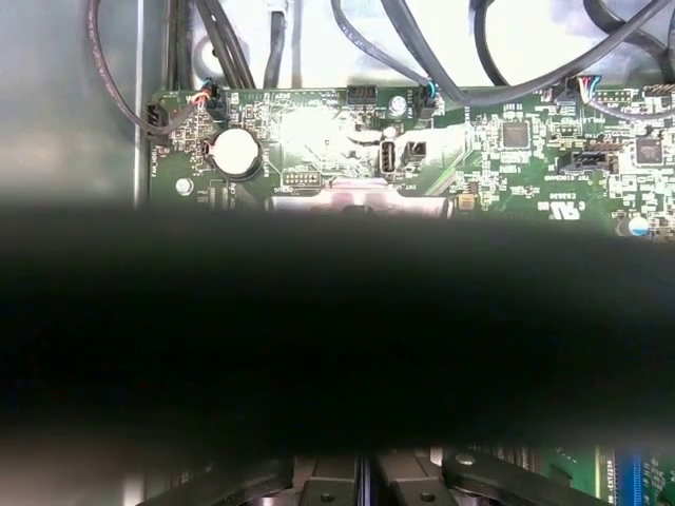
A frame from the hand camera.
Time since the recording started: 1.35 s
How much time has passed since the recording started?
1.35 s
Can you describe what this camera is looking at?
The camera looks down at a green circuit board with small chips, connectors and a round silver battery, with dark cables running in along the top. A large, blurry black object blocks the middle of the view. Parts of what look like the gripper show at the bottom edge.
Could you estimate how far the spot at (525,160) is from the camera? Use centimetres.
~18.2 cm.
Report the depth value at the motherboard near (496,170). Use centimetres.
~18.2 cm.
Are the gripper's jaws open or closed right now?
They look closed, or nearly so
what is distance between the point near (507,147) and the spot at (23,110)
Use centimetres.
~17.5 cm.
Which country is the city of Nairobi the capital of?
Nairobi is the capital of Kenya.
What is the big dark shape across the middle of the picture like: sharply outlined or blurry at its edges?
Blurry at its edges
